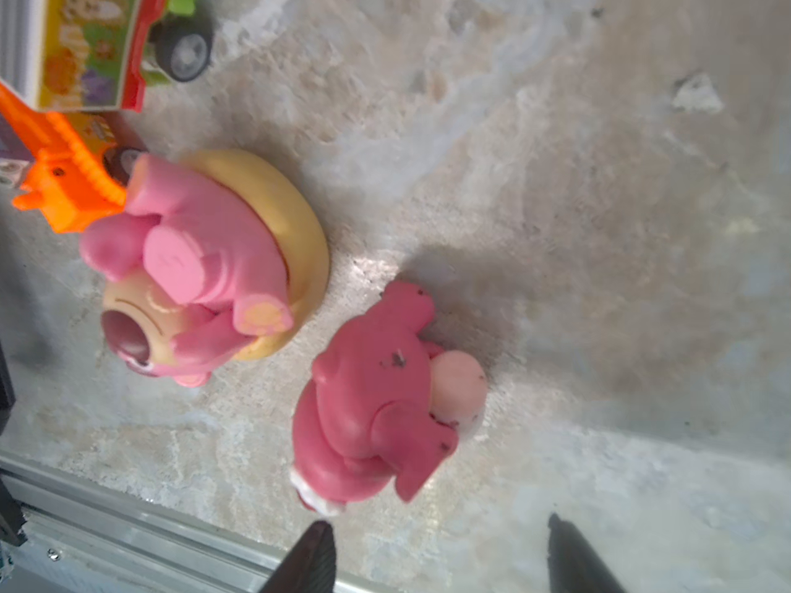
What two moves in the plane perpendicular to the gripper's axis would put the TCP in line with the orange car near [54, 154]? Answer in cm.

Move 9.9 cm to the left and 7.2 cm up to align with the orange car near [54, 154].

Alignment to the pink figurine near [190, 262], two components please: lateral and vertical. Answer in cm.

Just 5.4 cm to the left and 5.5 cm up.

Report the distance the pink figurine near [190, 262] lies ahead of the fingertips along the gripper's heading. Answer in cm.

I'd say 2.5 cm.

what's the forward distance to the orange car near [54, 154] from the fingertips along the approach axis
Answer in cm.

5.3 cm in the pointing direction.

